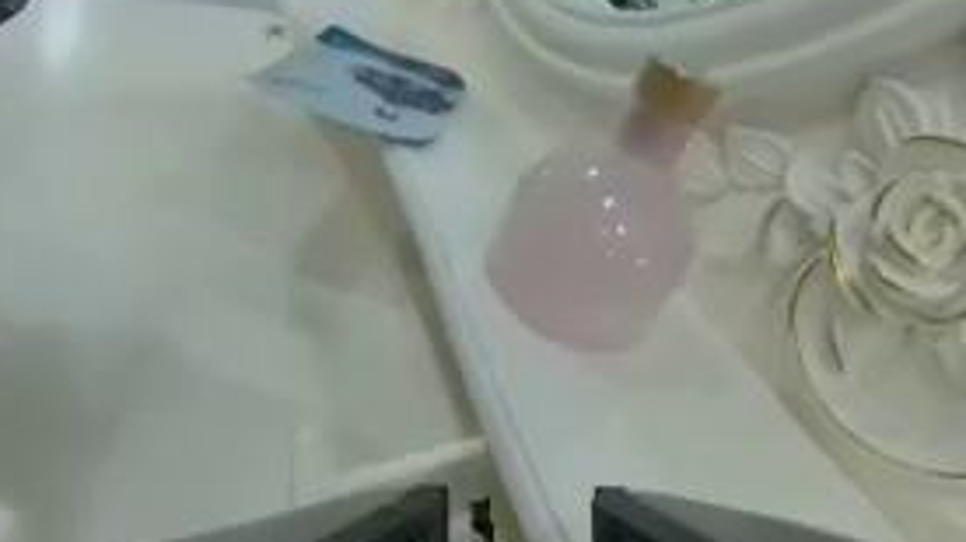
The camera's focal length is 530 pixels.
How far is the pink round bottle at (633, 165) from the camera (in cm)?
19.2
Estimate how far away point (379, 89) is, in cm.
32.2
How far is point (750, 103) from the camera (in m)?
0.223
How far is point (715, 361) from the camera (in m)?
0.223
